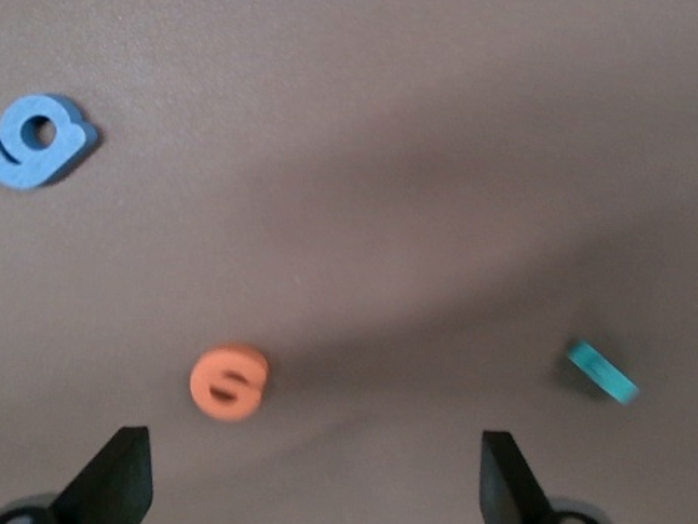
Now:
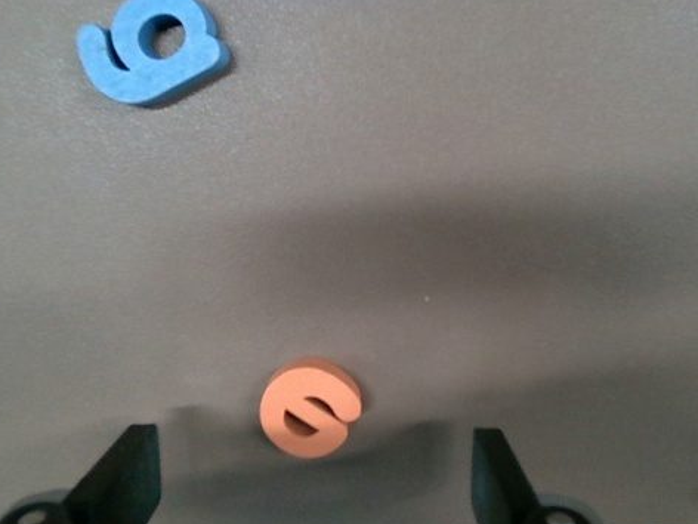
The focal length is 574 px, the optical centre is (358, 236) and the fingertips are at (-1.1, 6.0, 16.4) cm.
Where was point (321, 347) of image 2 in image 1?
[228, 333]
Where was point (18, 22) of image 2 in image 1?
out of view
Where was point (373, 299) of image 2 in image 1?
[257, 289]
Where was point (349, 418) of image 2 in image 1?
[259, 384]
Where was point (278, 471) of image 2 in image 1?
[218, 434]
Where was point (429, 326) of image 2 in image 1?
[305, 299]
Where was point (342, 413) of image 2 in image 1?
[253, 381]
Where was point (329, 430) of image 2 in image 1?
[246, 395]
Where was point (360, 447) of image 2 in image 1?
[275, 402]
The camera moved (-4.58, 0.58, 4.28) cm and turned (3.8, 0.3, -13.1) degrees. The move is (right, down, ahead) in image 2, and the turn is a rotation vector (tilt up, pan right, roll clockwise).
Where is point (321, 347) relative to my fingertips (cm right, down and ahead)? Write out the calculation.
Same point in image 1: (228, 333)
Lens distortion: small
With the camera's turn undone = (228, 333) rotated by (-3.8, -0.3, 13.1) degrees = (200, 339)
Disparity in x = 200 - 321 = -121 px
Pixels from centre = 200 - 358 = -158 px
Depth = (focal length * move right - pixels from centre * move ahead) / disparity = (574 * (-4.58) - (-158) * 4.28) / (-121) = (-2628.92 - (-676.24)) / (-121) = -1952.68 / (-121) = 16.1 cm
Right of the camera = (x - centre x) * depth / focal length = (321 - 358) * 16.1 / 574 = -1.0 cm
Down from the camera = (y - centre y) * depth / focal length = (347 - 236) * 16.1 / 574 = 3.1 cm
Offset = (right, down, depth) - fingertips = (-1.0, 3.1, 16.1) - (-1.1, 6.0, 16.4) = (0.1, -2.9, -0.3) cm
Between the fingers? no
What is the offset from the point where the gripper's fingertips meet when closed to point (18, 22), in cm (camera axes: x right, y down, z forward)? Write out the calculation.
Same point in image 1: out of view, so can't triangulate
Depth by eye: about 14.9 cm
Right of the camera = (x - centre x) * depth / focal length = (18 - 358) * 14.9 / 574 = -8.8 cm
Down from the camera = (y - centre y) * depth / focal length = (22 - 236) * 14.9 / 574 = -5.6 cm
Offset = (right, down, depth) - fingertips = (-8.8, -5.6, 14.9) - (-1.1, 6.0, 16.4) = (-7.7, -11.6, -1.5) cm
Between the fingers? no
